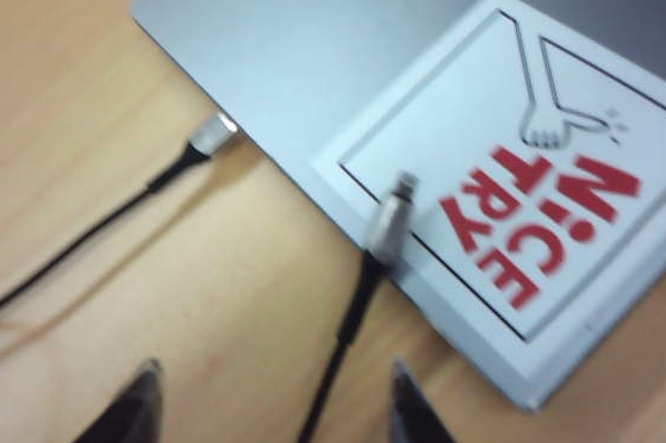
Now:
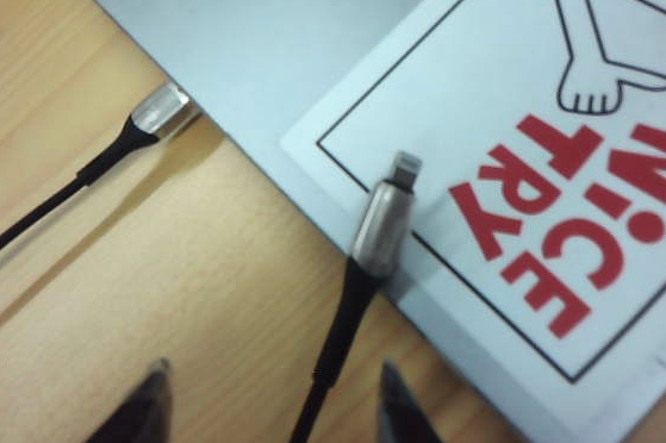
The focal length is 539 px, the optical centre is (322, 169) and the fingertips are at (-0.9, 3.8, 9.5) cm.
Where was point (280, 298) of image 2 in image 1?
[310, 284]
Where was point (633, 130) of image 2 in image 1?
[575, 160]
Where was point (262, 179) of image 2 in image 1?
[295, 191]
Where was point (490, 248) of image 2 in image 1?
[468, 245]
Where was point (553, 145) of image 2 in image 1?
[516, 169]
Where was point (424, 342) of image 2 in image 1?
[420, 314]
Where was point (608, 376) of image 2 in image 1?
[551, 338]
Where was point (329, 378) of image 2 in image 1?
[349, 338]
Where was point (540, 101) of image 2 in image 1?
[507, 136]
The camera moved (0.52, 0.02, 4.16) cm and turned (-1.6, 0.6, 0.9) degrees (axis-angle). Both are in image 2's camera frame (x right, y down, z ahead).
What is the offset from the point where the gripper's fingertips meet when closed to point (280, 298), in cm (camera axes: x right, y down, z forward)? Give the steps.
Match in image 1: (310, 284)
Lens distortion: small
Without the rotation = (310, 284) rotated by (1.6, -0.6, -0.9) degrees = (306, 269)
Shift in y = 269 - 298 = -29 px
Pixels from centre = 269 - 169 = 100 px
Depth = (focal length × move down - pixels from centre × move ahead) / shift = (539 × 0.02 - 100 × 4.16) / (-29) = (10.78 - 416) / (-29) = -405.22 / (-29) = 14.0 cm
Right of the camera = (x - centre x) × depth / focal length = (280 - 322) × 14.0 / 539 = -1.1 cm
Down from the camera = (y - centre y) × depth / focal length = (298 - 169) × 14.0 / 539 = 3.4 cm
From the fingertips = (right, down, depth) - fingertips = (-1.1, 3.4, 14.0) - (-0.9, 3.8, 9.5) = (-0.2, -0.4, 4.5) cm
Would the fingertips close on that exact spot? no
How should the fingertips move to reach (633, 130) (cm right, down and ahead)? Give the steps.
Match in image 1: (575, 160)
Lens distortion: small
Without the rotation = (575, 160) rotated by (1.6, -0.6, -0.9) degrees = (568, 141)
Shift in x = 568 - 633 = -65 px
Pixels from centre = 568 - 322 = 246 px
Depth = (focal length × move right - pixels from centre × move ahead) / shift = (539 × 0.52 - 246 × 4.16) / (-65) = (280.28 - 1023.36) / (-65) = -743.08 / (-65) = 11.4 cm
Right of the camera = (x - centre x) × depth / focal length = (633 - 322) × 11.4 / 539 = 6.6 cm
Down from the camera = (y - centre y) × depth / focal length = (130 - 169) × 11.4 / 539 = -0.8 cm
From the fingertips = (right, down, depth) - fingertips = (6.6, -0.8, 11.4) - (-0.9, 3.8, 9.5) = (7.5, -4.6, 1.9) cm
Would the fingertips close on that exact spot? no
